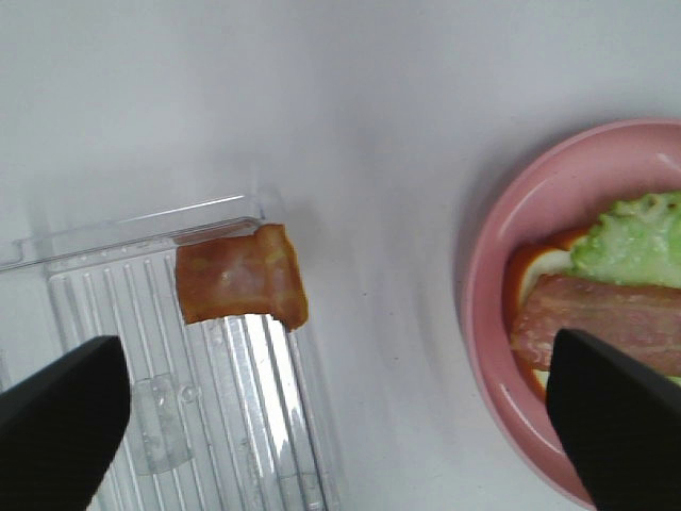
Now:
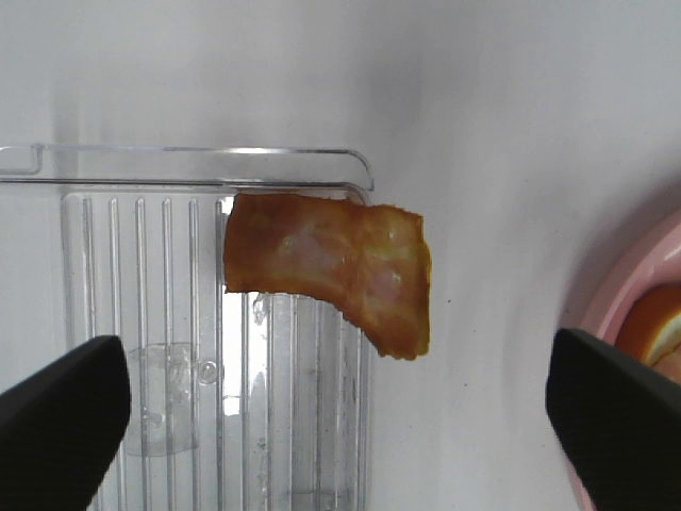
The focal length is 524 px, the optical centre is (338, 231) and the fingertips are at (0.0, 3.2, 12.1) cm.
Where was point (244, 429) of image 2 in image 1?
[227, 433]
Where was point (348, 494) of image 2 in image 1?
[324, 470]
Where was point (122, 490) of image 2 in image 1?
[141, 507]
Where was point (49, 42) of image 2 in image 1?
[15, 165]
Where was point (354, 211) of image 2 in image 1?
[255, 236]
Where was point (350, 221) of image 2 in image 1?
[257, 246]
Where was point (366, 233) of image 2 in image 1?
[263, 249]
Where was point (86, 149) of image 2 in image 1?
[56, 235]
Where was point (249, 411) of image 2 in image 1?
[227, 417]
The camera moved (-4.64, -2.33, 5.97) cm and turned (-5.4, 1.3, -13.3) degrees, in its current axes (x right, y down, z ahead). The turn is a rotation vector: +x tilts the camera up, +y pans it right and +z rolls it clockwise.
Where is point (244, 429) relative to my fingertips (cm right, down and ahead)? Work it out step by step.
Match in image 1: (227, 433)
Lens distortion: small
Without the rotation = (227, 433) rotated by (5.4, -1.3, 13.3) degrees = (181, 348)
Parallax in y = 348 − 429 = -81 px
Pixels from centre = 348 − 231 = 117 px
Depth = (focal length × move down − pixels from centre × move ahead) ÷ parallax = (524 × (-2.33) − 117 × 5.97) ÷ (-81) = (-1220.92 − 698.49) ÷ (-81) = -1919.41 ÷ (-81) = 23.7 cm
Right of the camera = (x − centre x) × depth ÷ focal length = (244 − 338) × 23.7 ÷ 524 = -4.3 cm
Down from the camera = (y − centre y) × depth ÷ focal length = (429 − 231) × 23.7 ÷ 524 = 9.0 cm
From the fingertips = (right, down, depth) − fingertips = (-4.3, 9.0, 23.7) − (0.0, 3.2, 12.1) = (-4.3, 5.8, 11.6) cm
Between the fingers? no
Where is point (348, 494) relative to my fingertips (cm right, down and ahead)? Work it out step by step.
Match in image 1: (324, 470)
Lens distortion: small
Without the rotation = (324, 470) rotated by (5.4, -1.3, 13.3) degrees = (266, 403)
Parallax in y = 403 − 494 = -91 px
Pixels from centre = 403 − 231 = 172 px
Depth = (focal length × move down − pixels from centre × move ahead) ÷ parallax = (524 × (-2.33) − 172 × 5.97) ÷ (-91) = (-1220.92 − 1026.84) ÷ (-91) = -2247.76 ÷ (-91) = 24.7 cm
Right of the camera ≈ 0.5 cm
Down from the camera ≈ 12.2 cm
From the fingertips = (right, down, depth) − fingertips = (0.5, 12.2, 24.7) − (0.0, 3.2, 12.1) = (0.5, 9.0, 12.6) cm
Between the fingers? no
